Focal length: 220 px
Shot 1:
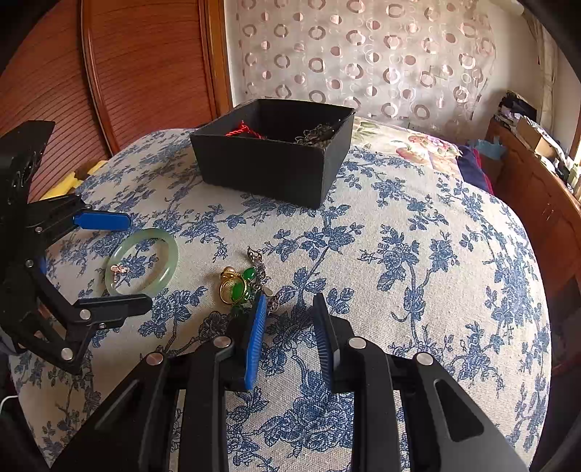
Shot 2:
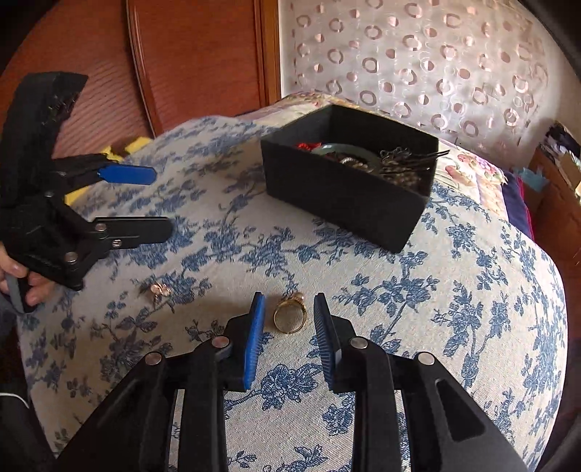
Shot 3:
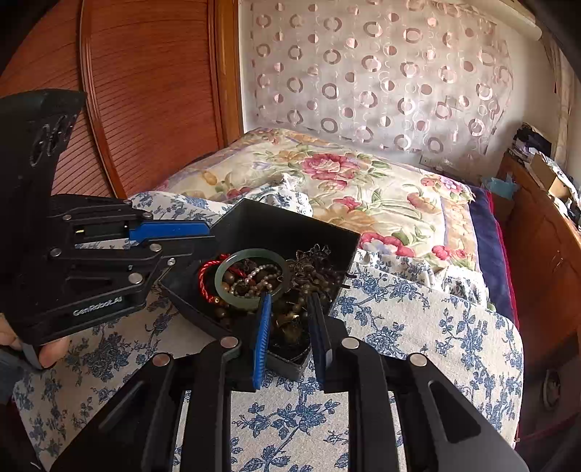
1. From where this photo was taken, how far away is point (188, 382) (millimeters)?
63 millimeters
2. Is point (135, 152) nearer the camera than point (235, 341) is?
no
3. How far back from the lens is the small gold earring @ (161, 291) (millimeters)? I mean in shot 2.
136 millimeters
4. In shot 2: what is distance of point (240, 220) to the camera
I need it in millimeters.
182 millimeters
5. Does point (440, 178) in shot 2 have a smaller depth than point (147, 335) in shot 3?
no
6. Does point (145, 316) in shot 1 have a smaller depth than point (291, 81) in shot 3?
yes
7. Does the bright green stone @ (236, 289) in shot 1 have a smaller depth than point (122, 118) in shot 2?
yes
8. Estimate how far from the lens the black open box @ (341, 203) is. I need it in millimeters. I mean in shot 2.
155 millimeters
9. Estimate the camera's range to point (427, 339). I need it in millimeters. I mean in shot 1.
109 millimeters
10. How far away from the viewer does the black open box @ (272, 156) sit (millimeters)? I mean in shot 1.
160 millimeters
